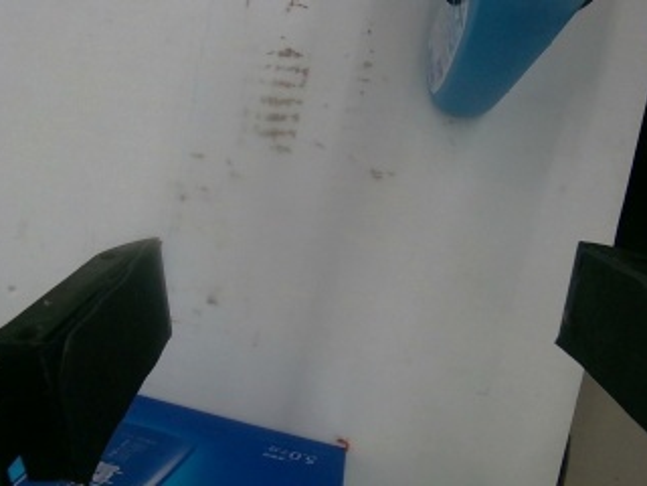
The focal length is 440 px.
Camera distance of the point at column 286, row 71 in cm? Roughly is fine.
The depth is 30 cm.
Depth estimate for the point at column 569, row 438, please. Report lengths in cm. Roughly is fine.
The depth is 29 cm.
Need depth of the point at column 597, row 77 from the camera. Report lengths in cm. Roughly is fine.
About 29 cm from the camera.
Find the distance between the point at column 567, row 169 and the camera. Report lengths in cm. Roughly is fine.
Somewhere near 29 cm.
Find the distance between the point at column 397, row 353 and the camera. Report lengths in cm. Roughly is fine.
Depth: 30 cm.
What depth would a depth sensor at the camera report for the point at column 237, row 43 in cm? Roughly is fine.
Estimated at 31 cm.
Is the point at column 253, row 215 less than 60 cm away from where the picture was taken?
Yes
